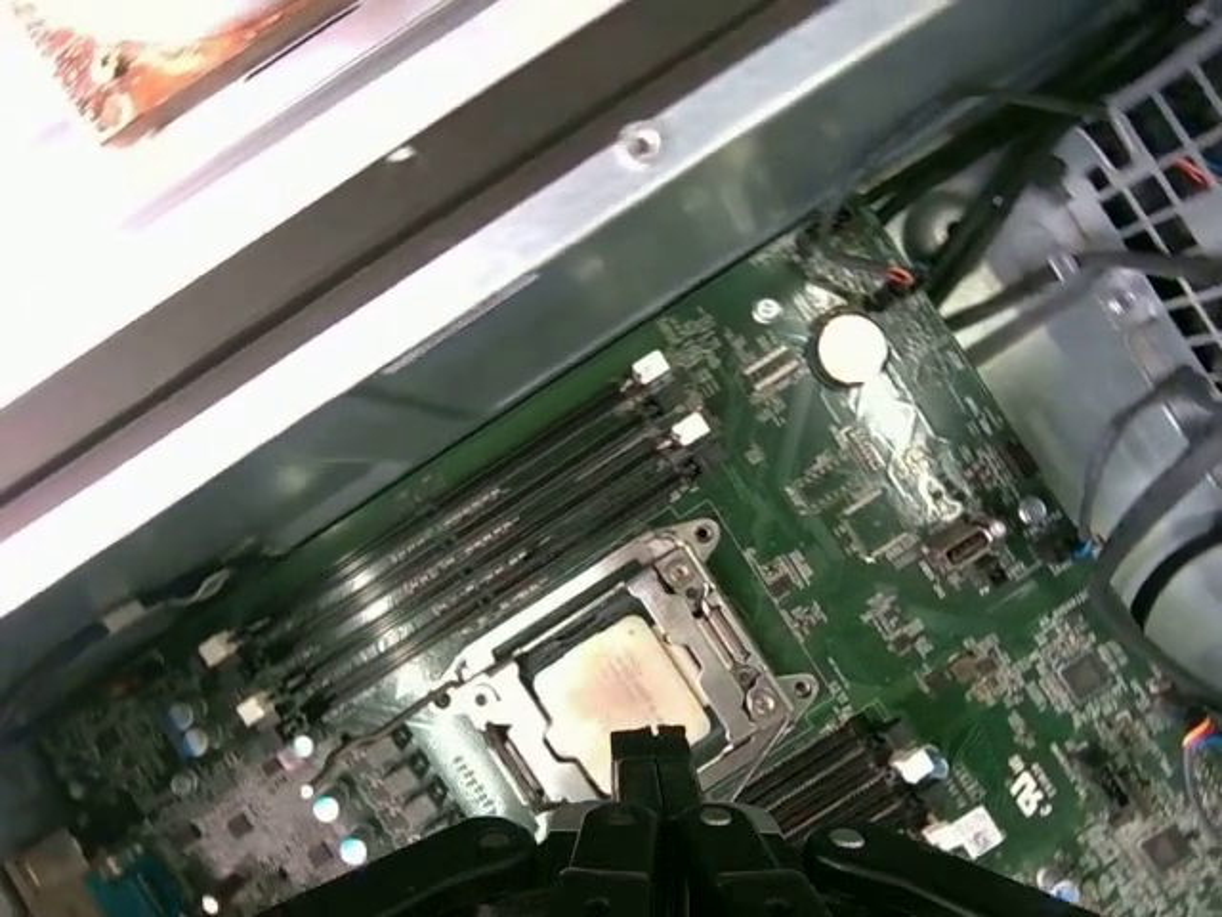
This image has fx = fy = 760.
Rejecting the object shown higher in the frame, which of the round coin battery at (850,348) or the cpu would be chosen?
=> the cpu
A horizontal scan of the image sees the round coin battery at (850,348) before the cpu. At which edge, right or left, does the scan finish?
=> left
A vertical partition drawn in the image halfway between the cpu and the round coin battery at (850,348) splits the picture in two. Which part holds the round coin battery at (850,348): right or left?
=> right
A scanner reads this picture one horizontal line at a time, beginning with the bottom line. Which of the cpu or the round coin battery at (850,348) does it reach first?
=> the cpu
